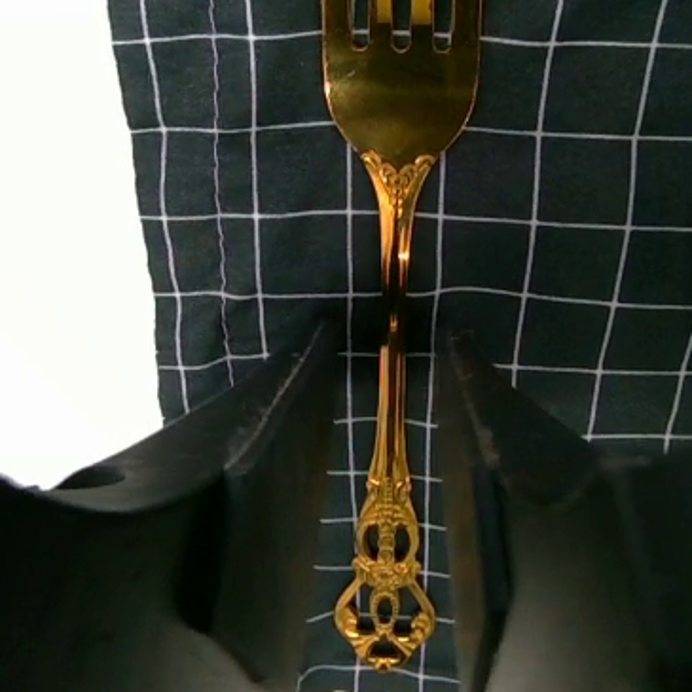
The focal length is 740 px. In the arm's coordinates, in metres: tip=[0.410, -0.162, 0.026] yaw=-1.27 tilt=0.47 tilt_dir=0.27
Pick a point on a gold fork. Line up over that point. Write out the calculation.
Gold fork: pixel (399, 72)
Where the gripper would land: (385, 339)
Offset right in the picture ≈ 0.003 m
Offset up in the picture ≈ 0.054 m
Picture right, in the arm's axes = (cos(yaw), sin(yaw)) = (cos(-1.27), sin(-1.27)) = (0.296, -0.955)
Picture up, in the arm's axes = (-sin(yaw), cos(yaw)) = (0.955, 0.296)
Move = offset right × picture right + offset up × picture up = 0.003 × (0.296, -0.955) + 0.054 × (0.955, 0.296) = (0.052, 0.013) m
Goal = tip + move = (0.410, -0.162) + (0.052, 0.013) = (0.462, -0.149) m
Distance to move = √(0.052² + 0.013²) = 0.054 m
Lined up before the move (within 0.02 m)? 0.054 ≥ 0.02, so no
